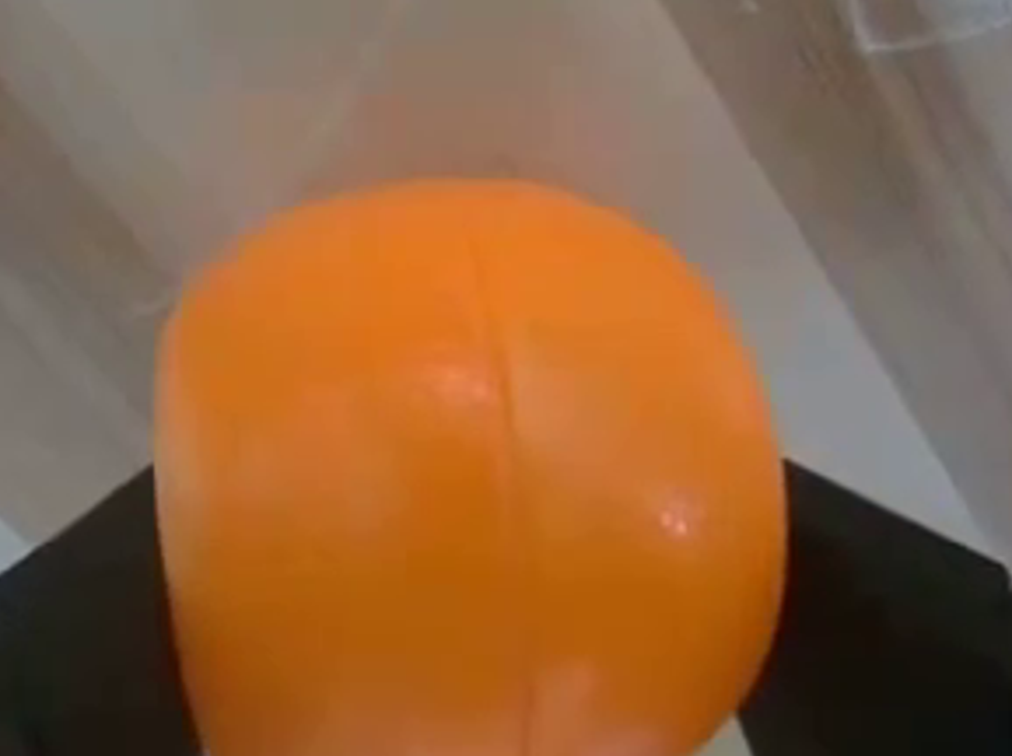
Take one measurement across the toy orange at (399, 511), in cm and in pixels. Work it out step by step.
True span ≈ 4.3 cm
Edge pixels: (162, 511), (782, 511)
Span in the image = 782 - 162 = 620 px
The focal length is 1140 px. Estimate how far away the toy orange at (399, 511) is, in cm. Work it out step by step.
Distance from the camera = focal length * true span / span in the image = 1140 * 4.3 / 620 = 7.9 cm
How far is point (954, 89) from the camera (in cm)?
10.7
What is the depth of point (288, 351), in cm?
7.8
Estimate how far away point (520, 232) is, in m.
0.083
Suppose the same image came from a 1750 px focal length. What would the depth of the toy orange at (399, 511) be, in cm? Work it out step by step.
Distance from the camera = focal length * true span / span in the image = 1750 * 4.3 / 620 = 12.1 cm
